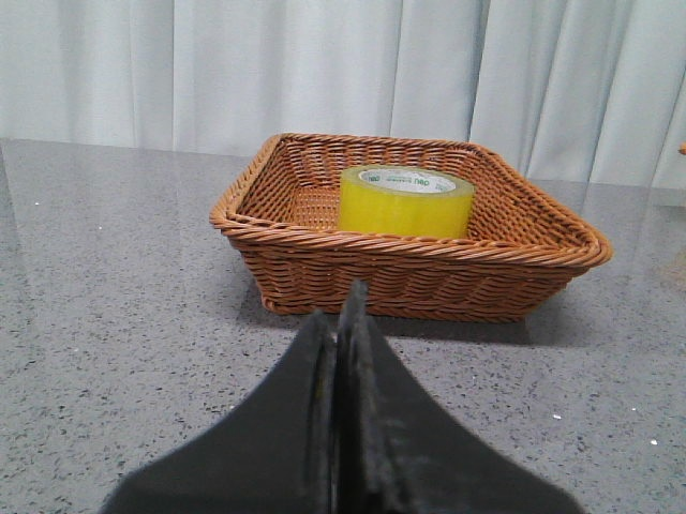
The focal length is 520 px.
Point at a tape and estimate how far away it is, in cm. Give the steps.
Location: (403, 200)
Edge pixels: (340, 195), (471, 206)
Apparent span = √((471 - 340)² + (206 - 195)²) = 131 px
Actual span ≈ 10.4 cm
Distance = focal length · actual span / apparent span = 520 · 10.4 / 131 = 41.3 cm
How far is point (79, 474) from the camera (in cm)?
20.9
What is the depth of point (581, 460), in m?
0.236
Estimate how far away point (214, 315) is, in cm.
33.3
